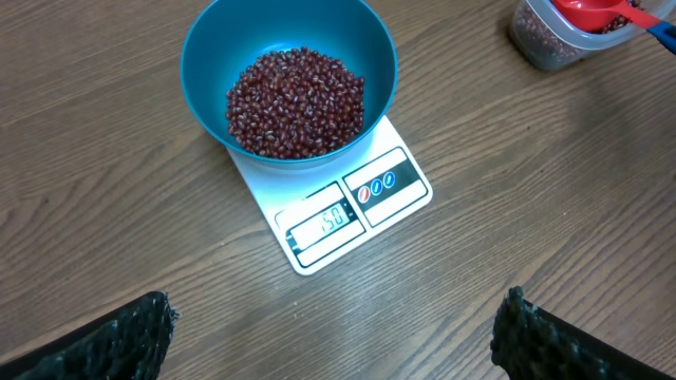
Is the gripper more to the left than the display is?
no
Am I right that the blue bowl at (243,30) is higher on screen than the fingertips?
yes
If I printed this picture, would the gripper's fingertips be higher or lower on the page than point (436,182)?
lower
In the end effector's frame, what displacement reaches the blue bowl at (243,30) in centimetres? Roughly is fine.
left 9 centimetres, then up 7 centimetres, then forward 27 centimetres
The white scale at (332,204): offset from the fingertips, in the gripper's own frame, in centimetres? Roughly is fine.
left 1 centimetre, then down 8 centimetres, then forward 21 centimetres
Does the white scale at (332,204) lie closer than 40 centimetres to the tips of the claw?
yes
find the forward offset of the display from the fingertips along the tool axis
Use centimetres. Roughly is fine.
20 centimetres
